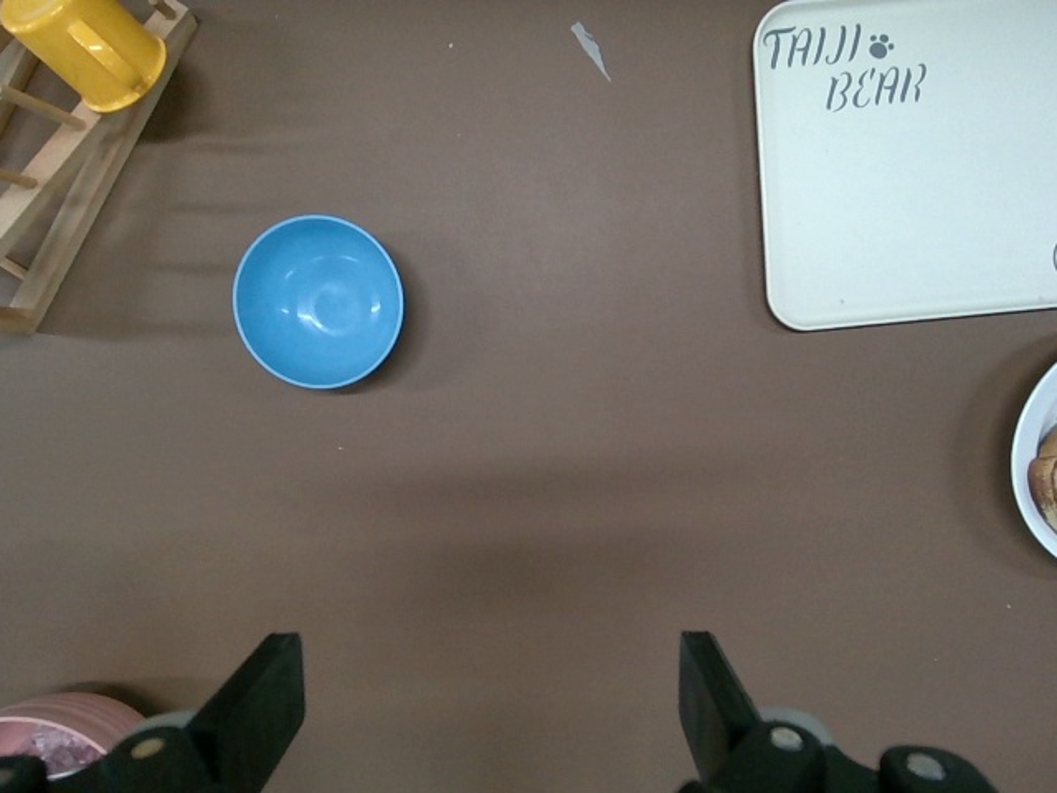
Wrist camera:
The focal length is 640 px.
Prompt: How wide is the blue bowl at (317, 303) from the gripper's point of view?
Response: 13.5 centimetres

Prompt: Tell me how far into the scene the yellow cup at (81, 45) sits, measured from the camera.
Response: 42.9 centimetres

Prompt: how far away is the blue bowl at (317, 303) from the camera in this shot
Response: 53.8 centimetres

